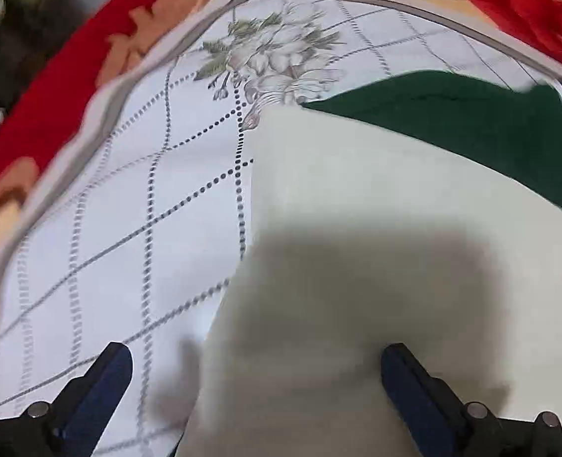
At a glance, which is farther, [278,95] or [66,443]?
[278,95]

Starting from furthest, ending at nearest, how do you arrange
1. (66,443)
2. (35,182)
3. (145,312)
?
1. (35,182)
2. (145,312)
3. (66,443)

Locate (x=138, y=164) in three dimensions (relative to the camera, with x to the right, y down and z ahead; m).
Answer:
(-0.109, -0.052, 0.210)

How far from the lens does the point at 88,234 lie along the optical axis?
192mm

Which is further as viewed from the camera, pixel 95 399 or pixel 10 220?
pixel 10 220

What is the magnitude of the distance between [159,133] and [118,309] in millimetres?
140

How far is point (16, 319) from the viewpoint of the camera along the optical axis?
173 millimetres

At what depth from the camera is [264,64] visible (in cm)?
23.6

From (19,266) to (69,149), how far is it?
122 mm

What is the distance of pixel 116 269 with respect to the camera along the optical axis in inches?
6.95

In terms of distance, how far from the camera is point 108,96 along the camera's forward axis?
25.1 centimetres

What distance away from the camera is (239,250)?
16.8 cm

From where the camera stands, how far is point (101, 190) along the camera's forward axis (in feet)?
0.676

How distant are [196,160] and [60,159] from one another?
157 millimetres

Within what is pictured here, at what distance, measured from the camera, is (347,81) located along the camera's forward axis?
214mm

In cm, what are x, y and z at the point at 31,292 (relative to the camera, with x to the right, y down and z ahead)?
(-20.5, 4.9, 18.1)

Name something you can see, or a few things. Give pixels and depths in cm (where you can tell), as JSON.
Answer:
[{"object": "quilted white mat", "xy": [133, 217], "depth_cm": 19.0}, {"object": "red floral blanket", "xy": [53, 118]}]

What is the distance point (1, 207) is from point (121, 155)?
0.175m
